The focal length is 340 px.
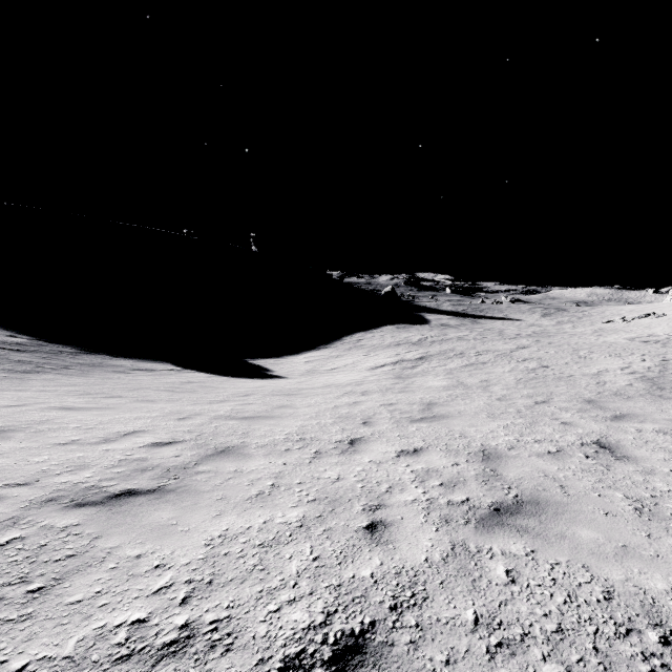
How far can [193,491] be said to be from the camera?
3.98 meters

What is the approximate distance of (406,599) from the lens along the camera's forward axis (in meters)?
2.30

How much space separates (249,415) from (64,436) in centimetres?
354

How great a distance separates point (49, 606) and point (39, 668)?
50 centimetres

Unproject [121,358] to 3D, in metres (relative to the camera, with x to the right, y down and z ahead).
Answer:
(-13.84, 1.46, 21.66)

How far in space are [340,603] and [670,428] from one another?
764cm

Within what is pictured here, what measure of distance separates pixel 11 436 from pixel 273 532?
5594mm

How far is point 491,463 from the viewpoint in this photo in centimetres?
477

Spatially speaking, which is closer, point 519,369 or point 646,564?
point 646,564

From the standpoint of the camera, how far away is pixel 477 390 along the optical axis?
11.5 m

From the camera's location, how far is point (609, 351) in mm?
19156

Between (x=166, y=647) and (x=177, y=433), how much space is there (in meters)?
4.88

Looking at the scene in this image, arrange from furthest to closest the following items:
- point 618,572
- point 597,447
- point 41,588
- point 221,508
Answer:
point 597,447 → point 221,508 → point 618,572 → point 41,588

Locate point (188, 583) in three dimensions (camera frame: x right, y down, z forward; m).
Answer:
(-1.08, 1.81, 2.46)

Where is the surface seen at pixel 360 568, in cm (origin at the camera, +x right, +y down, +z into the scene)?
(19, 179, 259)

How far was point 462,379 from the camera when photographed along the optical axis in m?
14.1

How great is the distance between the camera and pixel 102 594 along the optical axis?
92.8 inches

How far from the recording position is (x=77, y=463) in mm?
4629

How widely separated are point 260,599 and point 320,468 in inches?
95.0

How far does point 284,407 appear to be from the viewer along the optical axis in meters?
9.41

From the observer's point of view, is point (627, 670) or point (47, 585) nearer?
point (627, 670)

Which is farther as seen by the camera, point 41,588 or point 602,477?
point 602,477

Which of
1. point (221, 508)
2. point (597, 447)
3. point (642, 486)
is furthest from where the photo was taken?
point (597, 447)
